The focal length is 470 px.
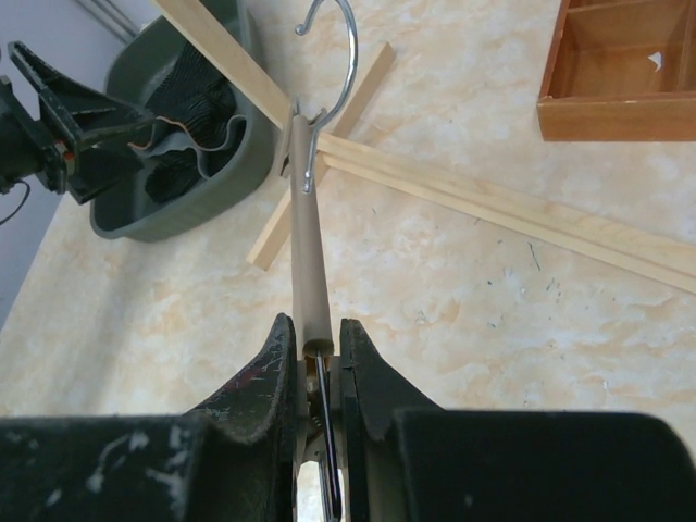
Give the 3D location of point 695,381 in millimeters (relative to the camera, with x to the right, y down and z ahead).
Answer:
(214, 74, 288)

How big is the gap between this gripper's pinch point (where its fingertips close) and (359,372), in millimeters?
52

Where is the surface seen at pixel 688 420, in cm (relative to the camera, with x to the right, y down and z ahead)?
(20.6, 9.6, 28.2)

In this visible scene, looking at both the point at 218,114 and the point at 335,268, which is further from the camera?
the point at 218,114

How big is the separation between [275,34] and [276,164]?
8.56 inches

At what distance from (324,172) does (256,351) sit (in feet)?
0.65

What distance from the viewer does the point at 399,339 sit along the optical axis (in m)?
0.39

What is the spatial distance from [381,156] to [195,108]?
27.2 cm

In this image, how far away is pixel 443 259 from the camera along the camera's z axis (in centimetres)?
39.7

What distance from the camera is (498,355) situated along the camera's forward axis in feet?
1.14

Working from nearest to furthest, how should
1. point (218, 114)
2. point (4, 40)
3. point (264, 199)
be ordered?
point (264, 199) < point (218, 114) < point (4, 40)

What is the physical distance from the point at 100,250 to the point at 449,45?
1.707 ft

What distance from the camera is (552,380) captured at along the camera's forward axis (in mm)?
325

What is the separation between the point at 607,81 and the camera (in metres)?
0.38

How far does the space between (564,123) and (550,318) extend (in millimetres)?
150

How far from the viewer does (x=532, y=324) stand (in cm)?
34.5

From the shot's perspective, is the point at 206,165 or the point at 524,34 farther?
the point at 206,165

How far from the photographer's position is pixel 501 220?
0.38 metres

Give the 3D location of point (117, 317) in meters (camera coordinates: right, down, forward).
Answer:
(-0.286, 0.070, 0.577)

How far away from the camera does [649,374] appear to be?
300 millimetres

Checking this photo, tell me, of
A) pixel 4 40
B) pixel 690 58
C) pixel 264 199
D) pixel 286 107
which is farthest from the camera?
pixel 4 40

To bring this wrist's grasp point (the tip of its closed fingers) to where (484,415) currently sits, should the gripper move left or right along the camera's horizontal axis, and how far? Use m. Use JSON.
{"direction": "right", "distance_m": 0.016}

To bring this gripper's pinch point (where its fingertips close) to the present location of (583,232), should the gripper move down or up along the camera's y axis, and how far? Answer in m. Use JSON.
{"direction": "up", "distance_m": 0.040}

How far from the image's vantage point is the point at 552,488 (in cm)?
3.1

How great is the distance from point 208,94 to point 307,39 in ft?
0.47

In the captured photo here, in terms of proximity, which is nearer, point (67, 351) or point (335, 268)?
point (335, 268)

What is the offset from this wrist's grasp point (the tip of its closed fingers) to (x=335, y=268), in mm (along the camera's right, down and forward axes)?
(-6, -15, 297)
